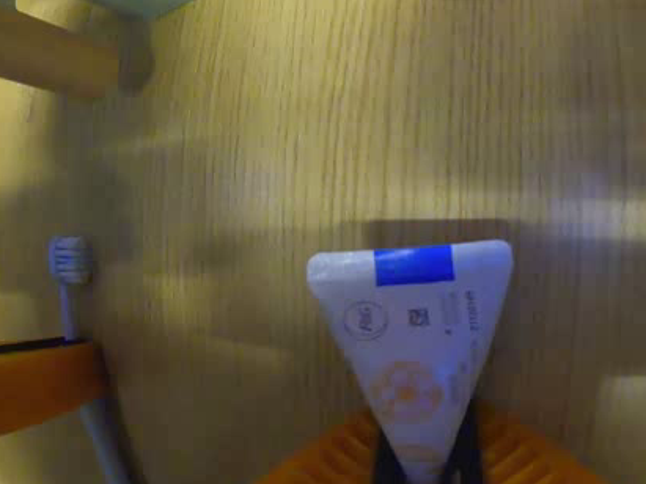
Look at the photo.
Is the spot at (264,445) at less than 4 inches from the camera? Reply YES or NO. NO.
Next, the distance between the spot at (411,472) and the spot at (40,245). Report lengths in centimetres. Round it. I get 16 centimetres.
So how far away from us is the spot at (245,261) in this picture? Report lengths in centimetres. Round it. Somewhere near 13 centimetres.
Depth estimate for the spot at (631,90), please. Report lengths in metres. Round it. Approximately 0.09 metres.
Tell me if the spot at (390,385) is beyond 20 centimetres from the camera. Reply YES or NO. NO.
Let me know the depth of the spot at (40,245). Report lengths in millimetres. Around 182 millimetres.
